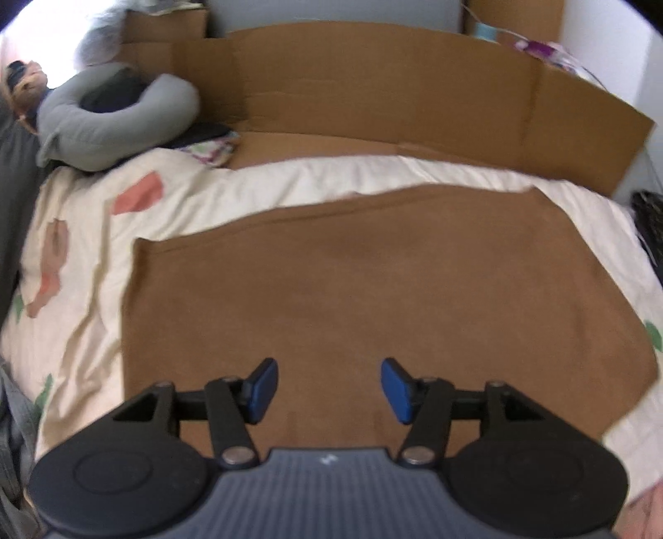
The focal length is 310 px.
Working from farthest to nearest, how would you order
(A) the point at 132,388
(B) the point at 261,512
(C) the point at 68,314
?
(C) the point at 68,314, (A) the point at 132,388, (B) the point at 261,512

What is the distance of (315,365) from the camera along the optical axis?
9.62 inches

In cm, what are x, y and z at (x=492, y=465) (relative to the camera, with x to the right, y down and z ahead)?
(3.5, 3.7, 5.1)

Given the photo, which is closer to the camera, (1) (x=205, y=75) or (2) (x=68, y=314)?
(2) (x=68, y=314)

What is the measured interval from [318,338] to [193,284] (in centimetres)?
13.7

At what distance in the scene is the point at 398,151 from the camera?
0.472 meters

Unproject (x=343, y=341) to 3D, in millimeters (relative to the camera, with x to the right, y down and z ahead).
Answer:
(11, 40, 257)

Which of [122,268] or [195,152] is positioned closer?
[122,268]

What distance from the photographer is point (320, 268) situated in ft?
0.980

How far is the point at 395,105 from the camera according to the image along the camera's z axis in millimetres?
429

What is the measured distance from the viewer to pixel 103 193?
0.308 m

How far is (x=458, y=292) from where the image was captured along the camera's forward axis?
0.281 meters

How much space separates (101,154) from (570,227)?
2.175 ft

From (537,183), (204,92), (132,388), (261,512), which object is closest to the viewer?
(261,512)

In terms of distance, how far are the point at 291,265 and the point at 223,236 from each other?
0.088m

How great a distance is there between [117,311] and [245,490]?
1.018 feet

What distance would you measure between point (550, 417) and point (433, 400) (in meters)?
0.037

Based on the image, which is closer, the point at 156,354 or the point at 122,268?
the point at 156,354

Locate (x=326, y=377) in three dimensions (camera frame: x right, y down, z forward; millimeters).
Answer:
(-3, 66, 239)

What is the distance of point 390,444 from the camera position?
0.679 ft

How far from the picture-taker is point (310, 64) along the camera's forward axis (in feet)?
1.319

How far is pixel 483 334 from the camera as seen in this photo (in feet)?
0.836

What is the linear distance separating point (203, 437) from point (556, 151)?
0.623 meters
